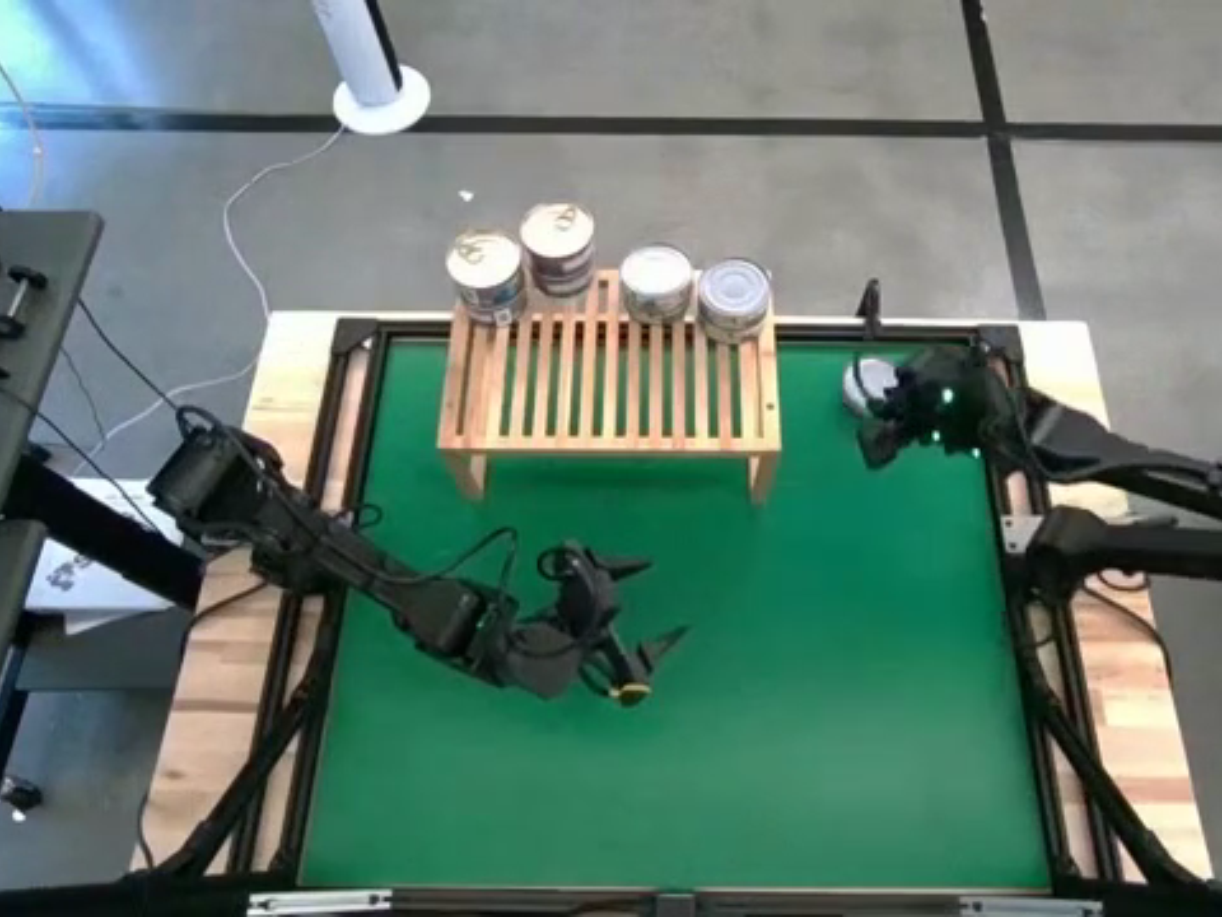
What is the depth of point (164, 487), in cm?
65.7
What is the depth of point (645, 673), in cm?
79.4
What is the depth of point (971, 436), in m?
0.866
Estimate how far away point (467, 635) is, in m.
0.767
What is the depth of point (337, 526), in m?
0.692
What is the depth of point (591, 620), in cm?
77.4
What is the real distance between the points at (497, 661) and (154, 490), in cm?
32.1
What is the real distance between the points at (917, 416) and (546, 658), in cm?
50.7
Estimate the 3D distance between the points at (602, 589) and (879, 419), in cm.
38.4
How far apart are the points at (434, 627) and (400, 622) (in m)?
0.034
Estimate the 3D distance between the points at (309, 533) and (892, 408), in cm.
64.8
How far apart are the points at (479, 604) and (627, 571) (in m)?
0.182
